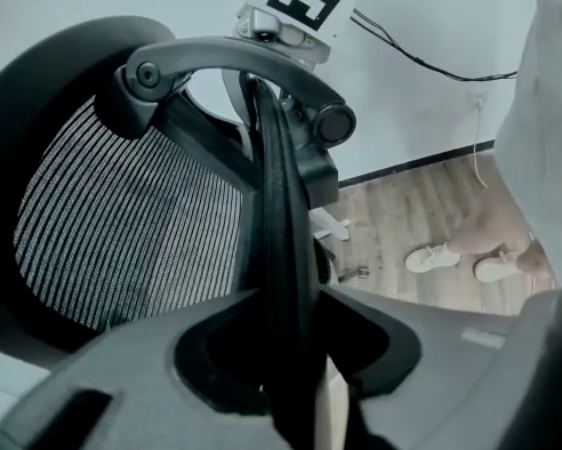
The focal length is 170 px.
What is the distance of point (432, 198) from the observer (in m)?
0.77

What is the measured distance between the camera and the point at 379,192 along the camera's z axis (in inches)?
38.80

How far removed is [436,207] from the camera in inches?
29.20

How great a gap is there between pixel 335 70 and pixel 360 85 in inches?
4.71

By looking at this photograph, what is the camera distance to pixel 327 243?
3.681 feet

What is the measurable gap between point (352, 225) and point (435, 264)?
523mm

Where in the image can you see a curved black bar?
[227, 57]

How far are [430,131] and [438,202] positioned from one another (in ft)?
1.26

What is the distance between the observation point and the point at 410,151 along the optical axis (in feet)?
2.45

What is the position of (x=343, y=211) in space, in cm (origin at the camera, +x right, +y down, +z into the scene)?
(41.9, -8.5, 111.7)

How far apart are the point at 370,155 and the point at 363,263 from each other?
610 mm

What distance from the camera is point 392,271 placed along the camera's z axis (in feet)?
2.67

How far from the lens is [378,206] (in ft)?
3.18

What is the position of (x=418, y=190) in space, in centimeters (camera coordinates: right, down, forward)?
(80.4, -18.8, 82.9)

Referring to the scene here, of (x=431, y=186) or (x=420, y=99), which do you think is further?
(x=431, y=186)

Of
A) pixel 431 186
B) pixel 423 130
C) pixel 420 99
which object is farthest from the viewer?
pixel 431 186

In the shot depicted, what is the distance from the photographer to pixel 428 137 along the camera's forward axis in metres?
0.64

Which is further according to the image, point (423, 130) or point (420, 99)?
point (423, 130)
